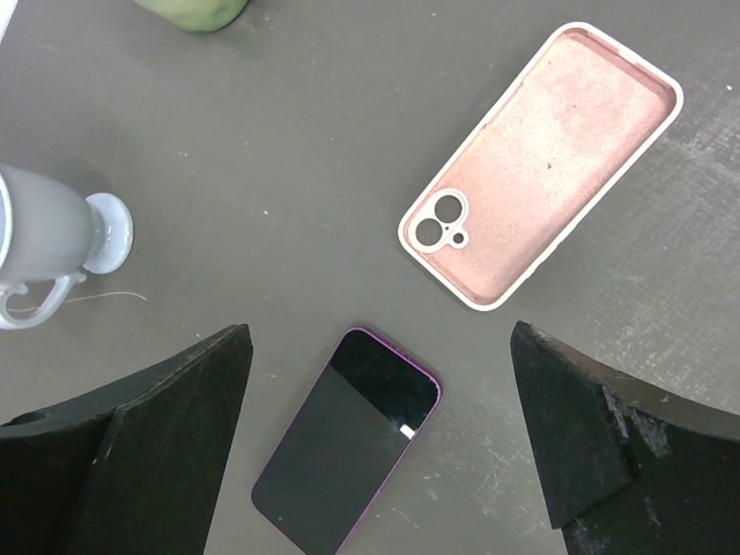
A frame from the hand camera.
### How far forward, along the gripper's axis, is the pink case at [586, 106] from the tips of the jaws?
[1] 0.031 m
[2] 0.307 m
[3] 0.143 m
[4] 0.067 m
[3] 0.143 m

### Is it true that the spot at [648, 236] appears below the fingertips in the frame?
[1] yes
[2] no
[2] no

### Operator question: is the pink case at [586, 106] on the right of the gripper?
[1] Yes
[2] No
[1] Yes

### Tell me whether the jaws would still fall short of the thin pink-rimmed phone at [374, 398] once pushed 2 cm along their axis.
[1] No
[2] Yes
[2] Yes

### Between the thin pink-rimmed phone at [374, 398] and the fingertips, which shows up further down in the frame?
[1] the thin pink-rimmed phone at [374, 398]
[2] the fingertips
[1] the thin pink-rimmed phone at [374, 398]

